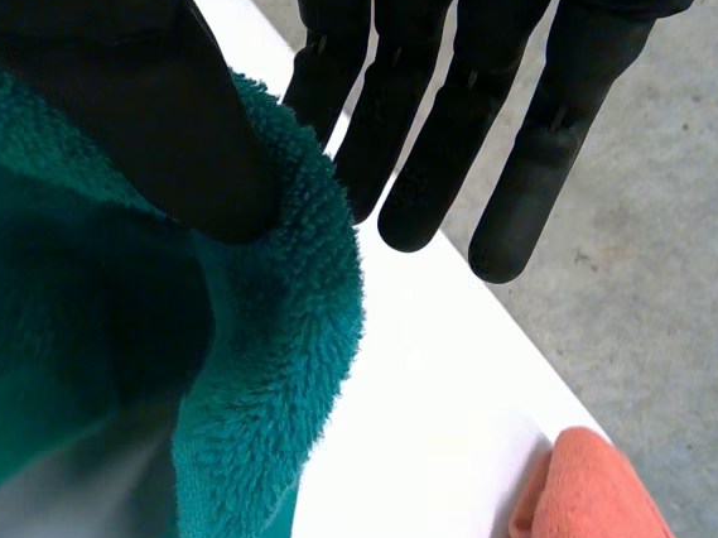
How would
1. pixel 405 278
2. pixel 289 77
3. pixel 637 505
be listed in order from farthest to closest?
pixel 289 77 > pixel 405 278 > pixel 637 505

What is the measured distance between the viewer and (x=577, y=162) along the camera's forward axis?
55.0cm

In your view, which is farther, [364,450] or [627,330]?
[627,330]

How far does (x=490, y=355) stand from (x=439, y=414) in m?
0.16

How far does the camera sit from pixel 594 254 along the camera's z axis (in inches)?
22.49

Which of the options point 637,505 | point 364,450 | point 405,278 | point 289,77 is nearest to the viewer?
point 364,450

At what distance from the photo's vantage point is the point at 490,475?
33.9 centimetres

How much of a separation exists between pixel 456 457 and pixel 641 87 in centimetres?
42.2

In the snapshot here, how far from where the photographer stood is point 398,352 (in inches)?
13.86

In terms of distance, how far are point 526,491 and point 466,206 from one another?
0.35m

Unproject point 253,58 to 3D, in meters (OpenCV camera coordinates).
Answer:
(-0.108, -0.214, 0.500)

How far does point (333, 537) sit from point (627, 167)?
491 mm

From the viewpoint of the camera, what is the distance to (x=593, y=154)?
21.34 inches

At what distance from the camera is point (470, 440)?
34.8 cm

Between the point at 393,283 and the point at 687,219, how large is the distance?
0.34 m

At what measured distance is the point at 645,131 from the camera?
51.9 centimetres

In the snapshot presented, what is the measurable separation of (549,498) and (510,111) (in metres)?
0.42

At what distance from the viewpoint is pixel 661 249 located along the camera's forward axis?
0.55m

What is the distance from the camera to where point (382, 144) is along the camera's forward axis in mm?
136

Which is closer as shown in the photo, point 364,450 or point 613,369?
point 364,450

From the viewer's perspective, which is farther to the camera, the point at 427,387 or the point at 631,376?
the point at 631,376

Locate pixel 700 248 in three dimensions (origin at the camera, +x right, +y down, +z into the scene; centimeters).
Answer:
(36.2, -2.2, 53.3)

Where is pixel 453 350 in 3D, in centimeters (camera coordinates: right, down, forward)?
(7.9, 6.8, 42.2)
